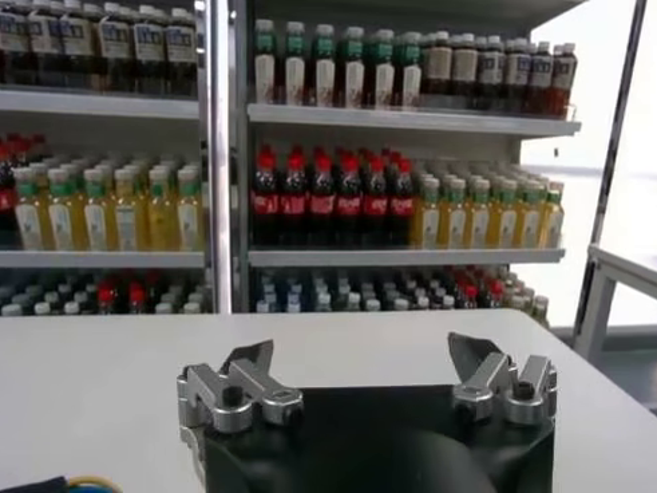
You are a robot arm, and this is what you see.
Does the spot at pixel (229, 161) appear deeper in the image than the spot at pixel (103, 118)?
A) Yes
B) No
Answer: B) No
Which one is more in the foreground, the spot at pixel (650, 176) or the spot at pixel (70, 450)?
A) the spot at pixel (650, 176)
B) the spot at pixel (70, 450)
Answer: B) the spot at pixel (70, 450)
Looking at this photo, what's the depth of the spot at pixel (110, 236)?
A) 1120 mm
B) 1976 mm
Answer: A) 1120 mm
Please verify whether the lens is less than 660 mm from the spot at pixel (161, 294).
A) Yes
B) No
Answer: B) No
